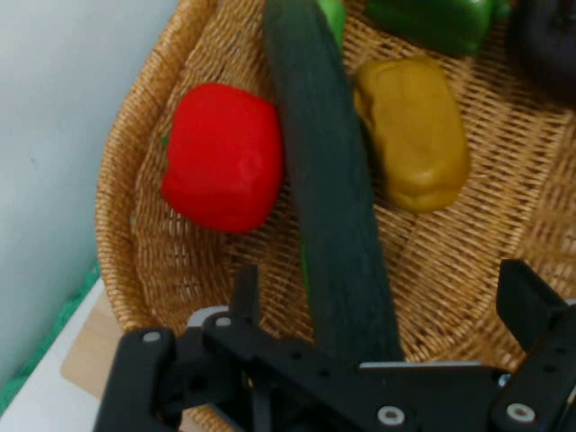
Q1. Need depth of point <235, 160> from the camera. Tell me briefly.
A1. The camera is 27.4 cm from point <235, 160>.

Q2. What's the camera depth reading for the yellow pepper? Tell me briefly.
A2. Somewhere near 28.1 cm.

Q3. Locate a red pepper with one point.
A3. <225, 157>

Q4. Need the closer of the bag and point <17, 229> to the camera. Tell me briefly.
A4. I don't see any bag in this image.

